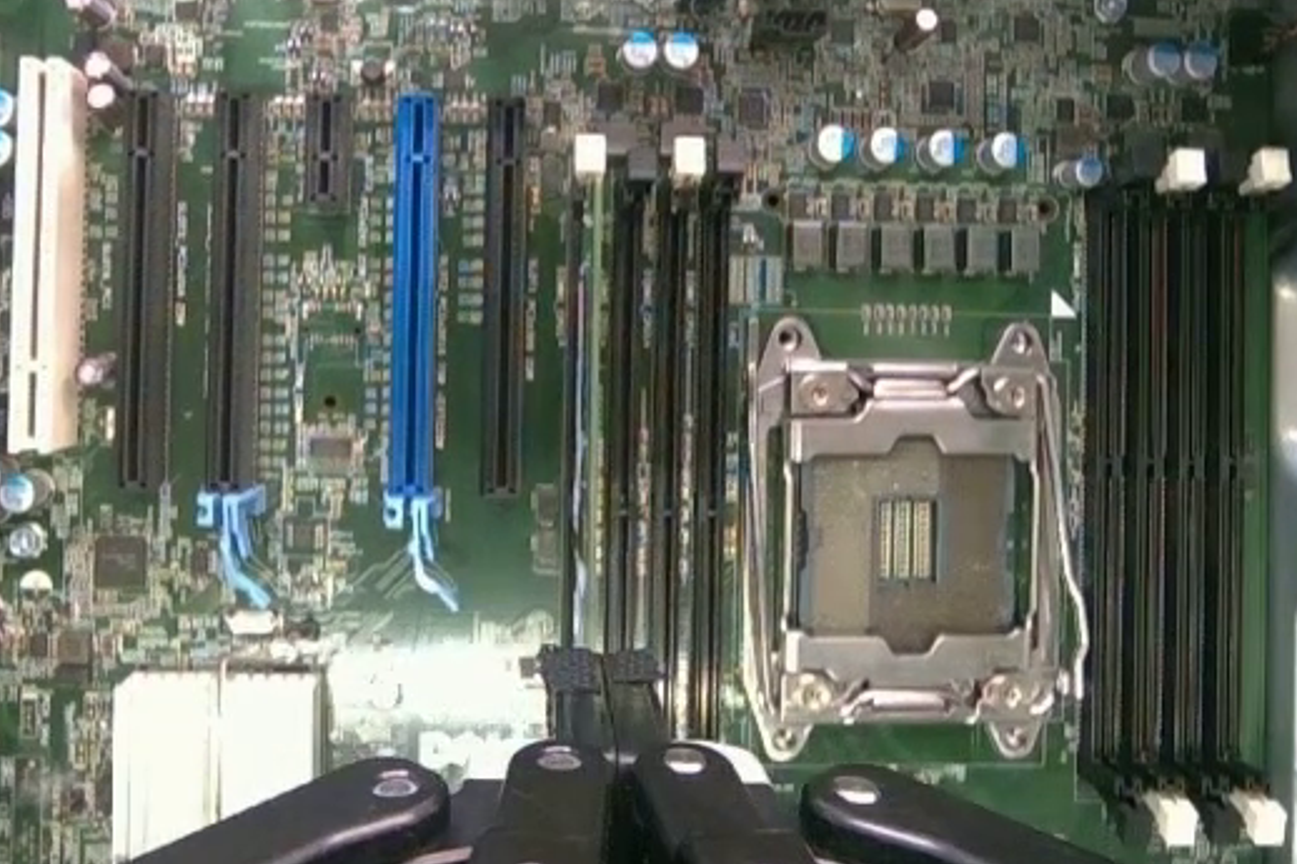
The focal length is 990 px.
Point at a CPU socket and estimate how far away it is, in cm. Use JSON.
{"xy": [907, 567], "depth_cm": 23.2}
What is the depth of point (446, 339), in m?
0.231
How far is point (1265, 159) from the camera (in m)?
0.221
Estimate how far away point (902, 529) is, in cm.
23.2
